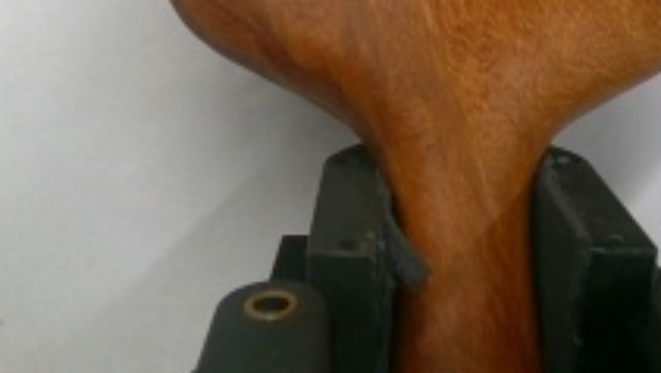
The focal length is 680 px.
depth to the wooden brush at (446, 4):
8 cm.
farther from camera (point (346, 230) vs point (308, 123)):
Point (308, 123).
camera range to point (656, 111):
13 cm.
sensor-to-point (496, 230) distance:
8 cm.
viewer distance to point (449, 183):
8 cm.
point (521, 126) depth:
8 cm.
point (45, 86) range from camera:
13 cm.
